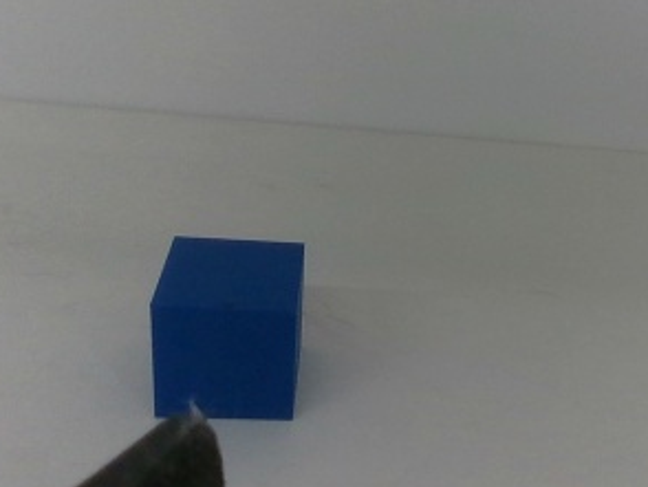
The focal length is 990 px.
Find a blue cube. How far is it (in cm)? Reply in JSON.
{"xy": [225, 305], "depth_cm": 36.2}
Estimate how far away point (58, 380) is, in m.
0.390
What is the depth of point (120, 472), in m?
0.098
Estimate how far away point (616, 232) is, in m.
0.571
